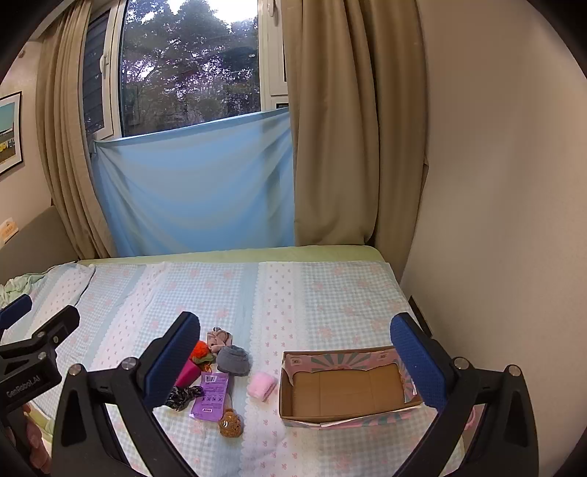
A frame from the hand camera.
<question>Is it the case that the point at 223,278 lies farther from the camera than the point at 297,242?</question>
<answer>no</answer>
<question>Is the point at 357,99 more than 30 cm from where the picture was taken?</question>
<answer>yes</answer>
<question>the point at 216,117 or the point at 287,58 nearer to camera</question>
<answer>the point at 287,58</answer>
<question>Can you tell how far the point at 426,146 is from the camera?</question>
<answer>approximately 74.3 cm</answer>
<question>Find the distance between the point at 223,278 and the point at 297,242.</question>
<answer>approximately 40.6 cm</answer>
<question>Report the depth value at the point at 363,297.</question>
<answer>approximately 75.9 cm</answer>
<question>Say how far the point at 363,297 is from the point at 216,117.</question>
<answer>approximately 104.4 cm</answer>
